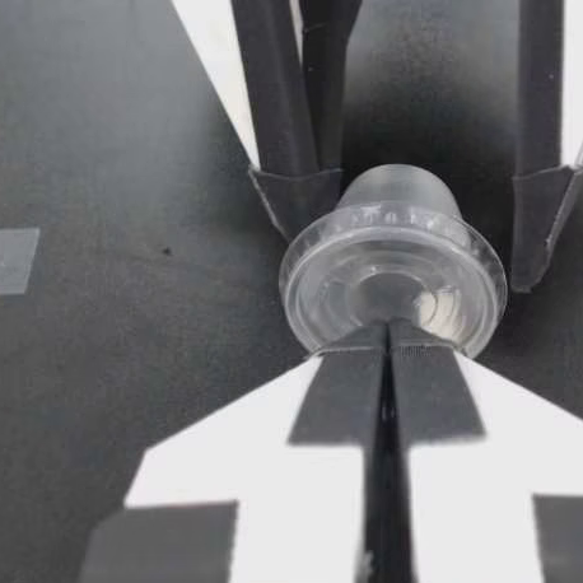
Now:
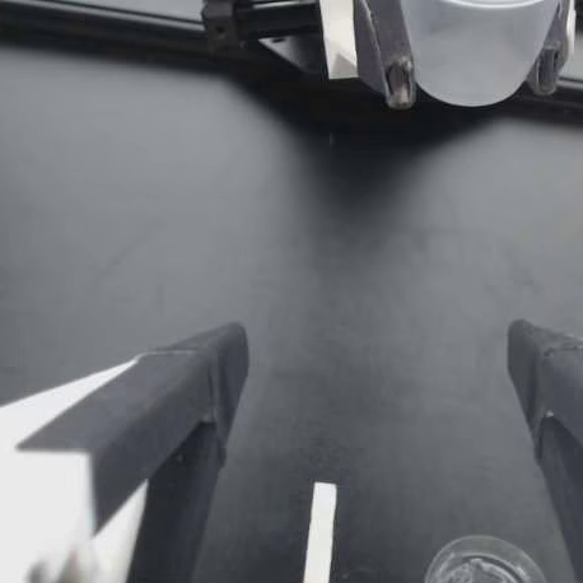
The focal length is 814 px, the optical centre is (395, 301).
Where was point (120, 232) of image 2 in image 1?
out of view
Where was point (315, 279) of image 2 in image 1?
out of view
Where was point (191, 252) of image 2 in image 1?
out of view
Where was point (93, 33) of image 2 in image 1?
out of view
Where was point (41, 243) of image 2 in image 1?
out of view
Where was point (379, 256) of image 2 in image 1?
out of view
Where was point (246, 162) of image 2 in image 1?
out of view
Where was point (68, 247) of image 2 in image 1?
out of view
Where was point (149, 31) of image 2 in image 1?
out of view
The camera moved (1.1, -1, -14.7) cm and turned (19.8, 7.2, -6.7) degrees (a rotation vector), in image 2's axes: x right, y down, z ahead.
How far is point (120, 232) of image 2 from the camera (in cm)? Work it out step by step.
Same point in image 1: out of view, so can't triangulate
Depth ≈ 41.8 cm
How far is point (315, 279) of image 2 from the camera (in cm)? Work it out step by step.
Same point in image 1: out of view, so can't triangulate
Depth ≈ 41.5 cm
